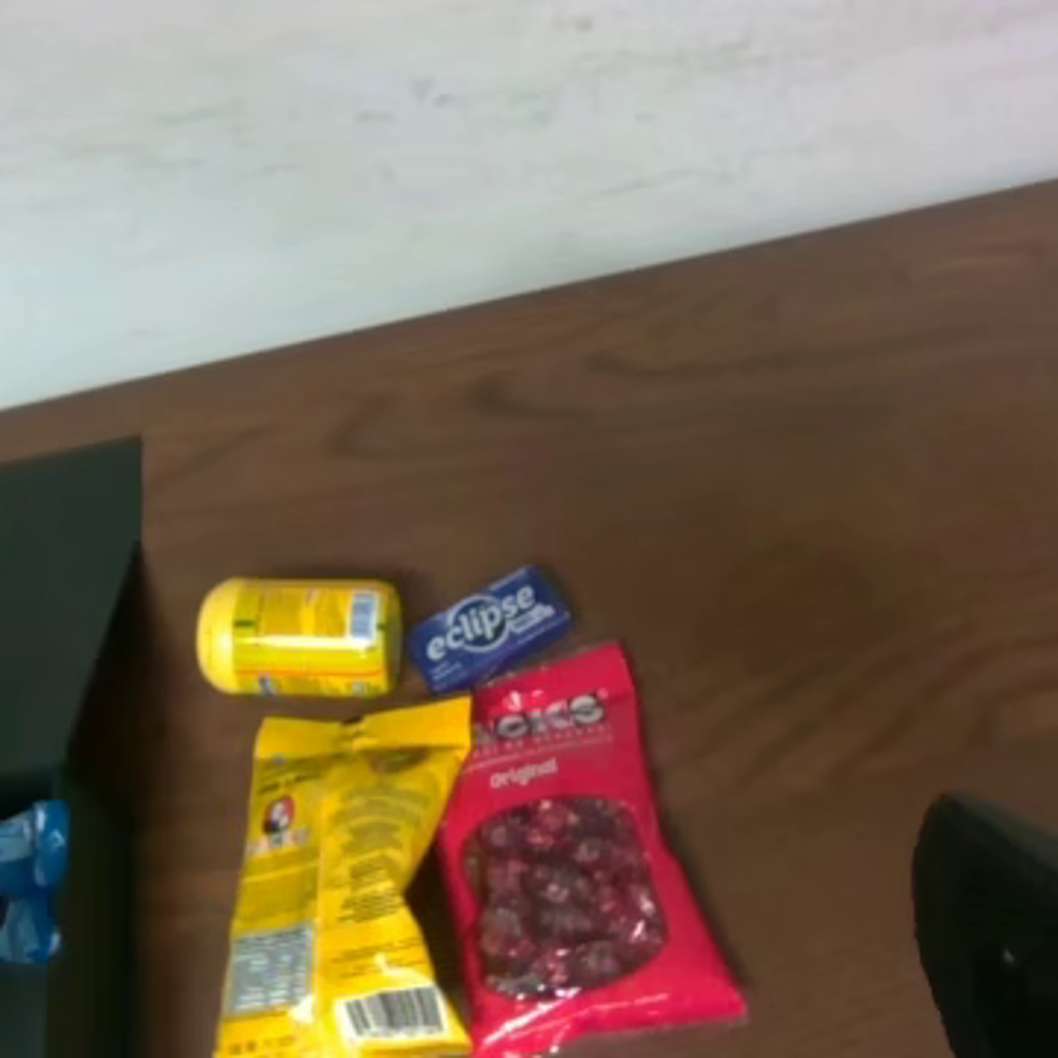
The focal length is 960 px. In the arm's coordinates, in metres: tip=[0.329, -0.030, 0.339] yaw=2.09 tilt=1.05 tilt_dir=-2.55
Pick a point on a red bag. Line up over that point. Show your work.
Red bag: at (586, 950)
Spot straight below the gripper: below the picture
Error right in the picture ≈ 0.018 m
Error up in the picture ≈ 0.055 m
Picture right, in the arm's axes = (cos(yaw), sin(yaw)) = (cos(2.09), sin(2.09)) = (-0.496, 0.868)
Picture up, in the arm's axes = (-sin(yaw), cos(yaw)) = (-0.868, -0.496)
Move = error right × picture right + error up × picture up = 0.018 × (-0.496, 0.868) + 0.055 × (-0.868, -0.496) = (-0.057, -0.012) m
Target = tip + move = (0.329, -0.030) + (-0.057, -0.012) = (0.272, -0.042) m
Distance to move = √((-0.057)² + (-0.012)²) = 0.058 m
Lined up to begin with (within 0.02 m)? 0.058 ≥ 0.02, so no
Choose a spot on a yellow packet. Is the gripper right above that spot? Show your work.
Yellow packet: at (333, 994)
Spot straight below the gripper: below the picture
Error right in the picture ≈ -0.081 m
Error up in the picture ≈ 0.038 m
Picture right, in the arm's axes = (cos(yaw), sin(yaw)) = (cos(2.09), sin(2.09)) = (-0.496, 0.868)
Picture up, in the arm's axes = (-sin(yaw), cos(yaw)) = (-0.868, -0.496)
Move = error right × picture right + error up × picture up = -0.081 × (-0.496, 0.868) + 0.038 × (-0.868, -0.496) = (0.007, -0.089) m
Target = tip + move = (0.329, -0.030) + (0.007, -0.089) = (0.336, -0.119) m
Distance to move = √(0.007² + (-0.089)²) = 0.089 m
Lined up (within 0.02 m)? 0.089 ≥ 0.02, so no
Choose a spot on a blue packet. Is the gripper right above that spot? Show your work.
Blue packet: at (509, 618)
Spot straight below the gripper: below the picture
Error right in the picture ≈ -0.006 m
Error up in the picture ≈ 0.211 m
Picture right, in the arm's axes = (cos(yaw), sin(yaw)) = (cos(2.09), sin(2.09)) = (-0.496, 0.868)
Picture up, in the arm's axes = (-sin(yaw), cos(yaw)) = (-0.868, -0.496)
Move = error right × picture right + error up × picture up = -0.006 × (-0.496, 0.868) + 0.211 × (-0.868, -0.496) = (-0.180, -0.110) m
Target = tip + move = (0.329, -0.030) + (-0.180, -0.110) = (0.149, -0.140) m
Distance to move = √((-0.180)² + (-0.110)²) = 0.211 m
Lined up (within 0.02 m)? 0.211 ≥ 0.02, so no
